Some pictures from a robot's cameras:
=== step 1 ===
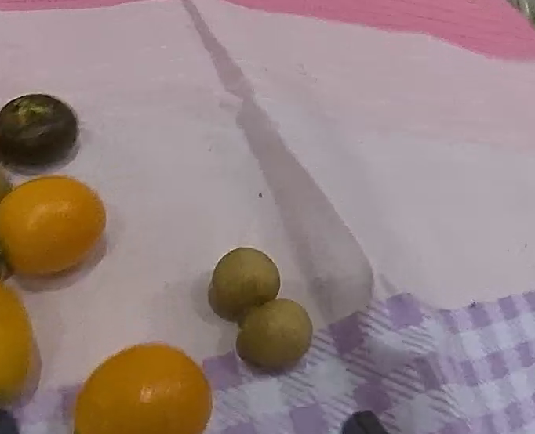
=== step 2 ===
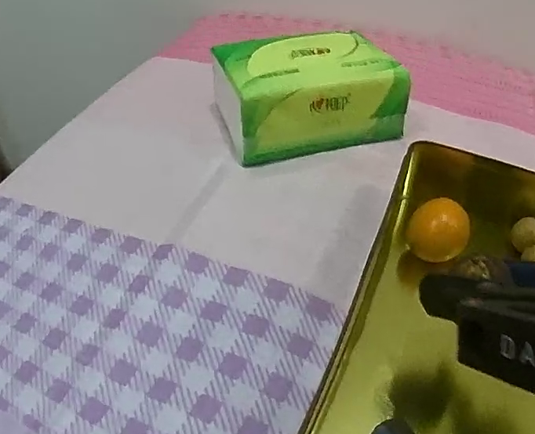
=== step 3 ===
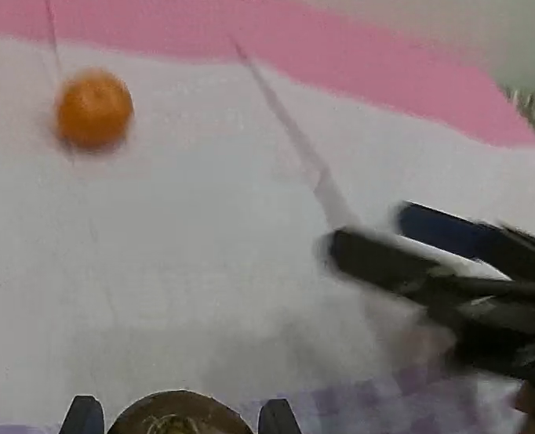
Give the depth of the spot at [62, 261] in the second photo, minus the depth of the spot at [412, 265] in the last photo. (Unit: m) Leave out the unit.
0.121
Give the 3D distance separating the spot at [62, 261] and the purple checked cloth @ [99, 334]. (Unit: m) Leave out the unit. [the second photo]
0.068
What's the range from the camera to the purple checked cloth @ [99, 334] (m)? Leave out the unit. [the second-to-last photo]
0.250
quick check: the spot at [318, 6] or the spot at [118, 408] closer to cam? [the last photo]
spot at [118, 408]
